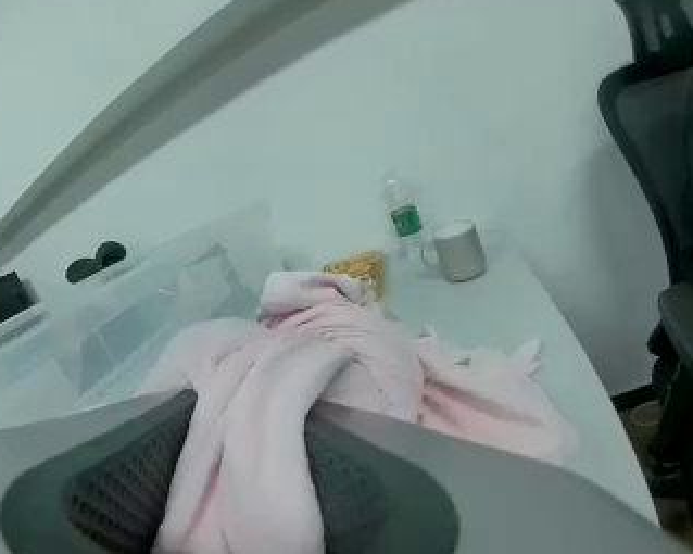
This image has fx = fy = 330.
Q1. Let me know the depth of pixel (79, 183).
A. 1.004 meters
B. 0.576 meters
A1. A. 1.004 meters

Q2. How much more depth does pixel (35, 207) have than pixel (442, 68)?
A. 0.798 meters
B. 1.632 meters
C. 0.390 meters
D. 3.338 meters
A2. C. 0.390 meters

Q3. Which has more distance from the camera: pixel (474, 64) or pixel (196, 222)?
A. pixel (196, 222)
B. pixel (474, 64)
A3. A. pixel (196, 222)

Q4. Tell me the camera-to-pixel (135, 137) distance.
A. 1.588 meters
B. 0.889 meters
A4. B. 0.889 meters

